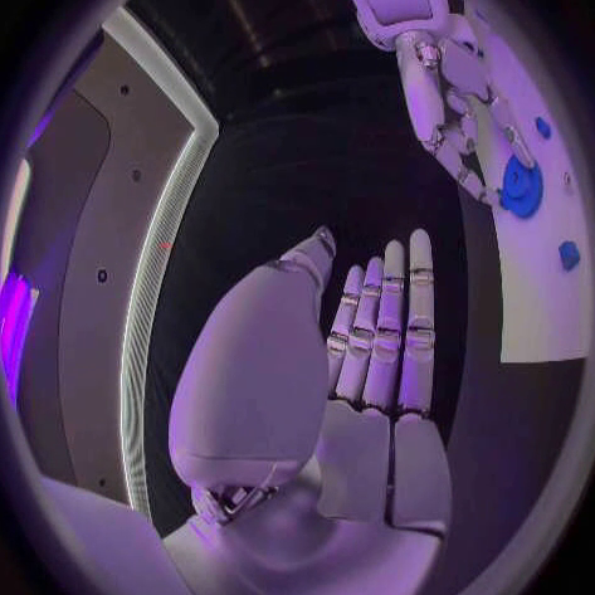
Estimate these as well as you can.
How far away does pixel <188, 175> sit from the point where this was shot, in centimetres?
Around 101.3 centimetres.

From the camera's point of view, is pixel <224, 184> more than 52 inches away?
No.

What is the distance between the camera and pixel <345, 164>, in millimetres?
Around 681 millimetres.

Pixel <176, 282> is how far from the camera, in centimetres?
Around 85.3 centimetres.

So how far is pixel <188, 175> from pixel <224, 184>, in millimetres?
Around 414 millimetres.

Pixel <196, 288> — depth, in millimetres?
Around 777 millimetres.

